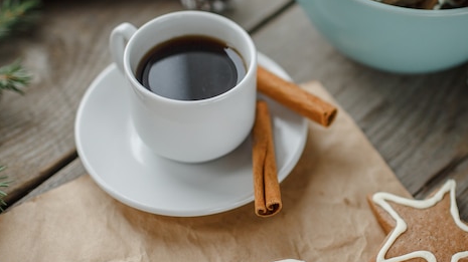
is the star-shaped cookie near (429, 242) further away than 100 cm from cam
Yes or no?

No.

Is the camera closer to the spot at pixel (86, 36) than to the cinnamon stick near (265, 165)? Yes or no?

No.

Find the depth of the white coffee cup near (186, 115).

Looks like 41.6 cm.

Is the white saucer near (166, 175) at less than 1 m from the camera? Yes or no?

Yes.

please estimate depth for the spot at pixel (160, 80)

Roughly 44.1 cm.

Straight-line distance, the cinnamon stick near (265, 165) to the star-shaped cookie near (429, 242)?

I get 9.3 cm.

